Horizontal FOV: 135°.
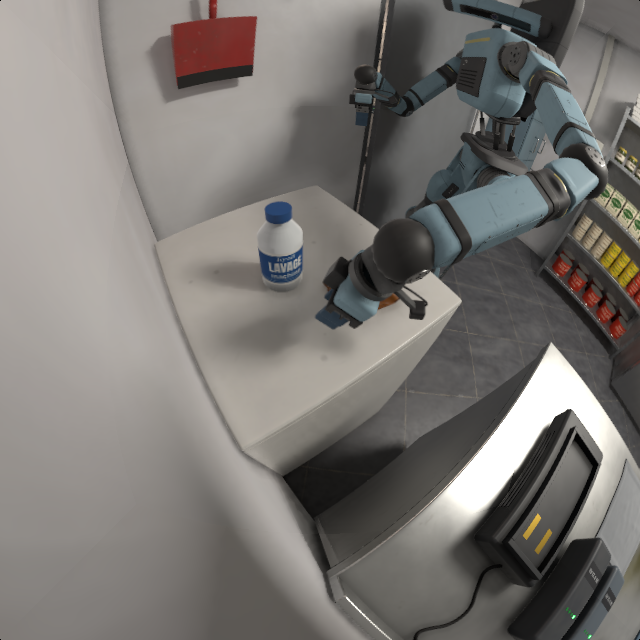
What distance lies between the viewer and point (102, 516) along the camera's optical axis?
0.04 m

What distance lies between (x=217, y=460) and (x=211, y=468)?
0.120 ft

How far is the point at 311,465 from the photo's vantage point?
1.10 m

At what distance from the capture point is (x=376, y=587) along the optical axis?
21.9cm

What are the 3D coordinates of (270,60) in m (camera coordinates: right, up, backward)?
(-0.168, 0.883, -0.615)

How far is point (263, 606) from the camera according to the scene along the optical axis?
73 mm

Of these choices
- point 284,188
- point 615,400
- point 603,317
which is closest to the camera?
point 284,188

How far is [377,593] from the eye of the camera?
0.21 m

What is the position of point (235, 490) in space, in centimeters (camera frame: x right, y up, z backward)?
(-7.3, -14.7, -19.5)

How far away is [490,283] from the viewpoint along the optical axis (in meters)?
1.85

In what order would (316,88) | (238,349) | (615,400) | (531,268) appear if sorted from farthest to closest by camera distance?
(531,268)
(615,400)
(316,88)
(238,349)

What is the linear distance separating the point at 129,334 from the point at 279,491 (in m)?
0.54

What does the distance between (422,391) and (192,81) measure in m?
1.62

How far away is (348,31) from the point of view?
61.9cm

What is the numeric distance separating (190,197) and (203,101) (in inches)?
14.31

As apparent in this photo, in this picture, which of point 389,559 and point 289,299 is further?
point 289,299

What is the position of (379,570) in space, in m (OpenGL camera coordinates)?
(0.075, -0.315, -0.234)

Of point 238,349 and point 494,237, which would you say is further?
point 238,349

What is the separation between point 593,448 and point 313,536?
608 mm

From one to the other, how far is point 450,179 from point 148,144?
3.922 ft

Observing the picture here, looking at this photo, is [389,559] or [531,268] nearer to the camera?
[389,559]

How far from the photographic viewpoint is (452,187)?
1026 mm

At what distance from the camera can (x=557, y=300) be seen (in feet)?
6.00
